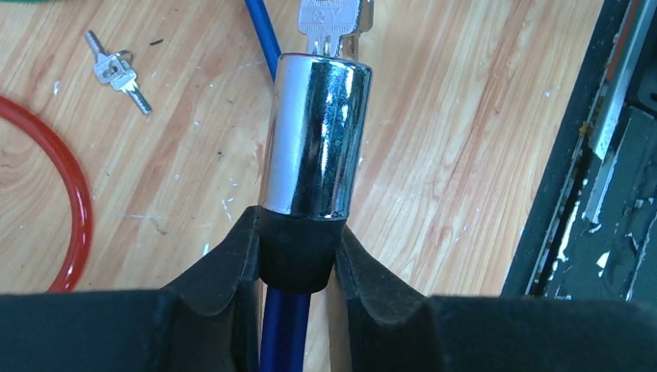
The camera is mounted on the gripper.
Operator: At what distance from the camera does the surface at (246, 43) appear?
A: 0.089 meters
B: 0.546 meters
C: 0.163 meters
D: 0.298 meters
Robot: D
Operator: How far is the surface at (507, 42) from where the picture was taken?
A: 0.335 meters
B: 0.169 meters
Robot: A
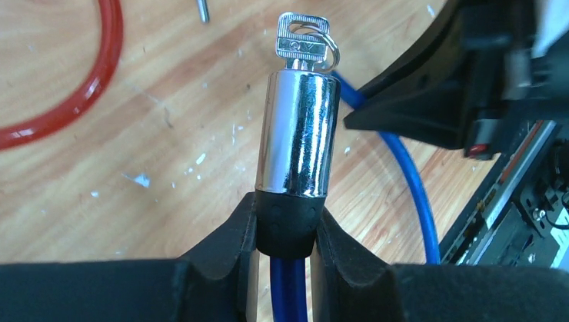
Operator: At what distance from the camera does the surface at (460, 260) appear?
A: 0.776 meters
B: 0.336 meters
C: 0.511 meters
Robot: B
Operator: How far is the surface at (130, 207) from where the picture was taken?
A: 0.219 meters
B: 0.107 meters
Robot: A
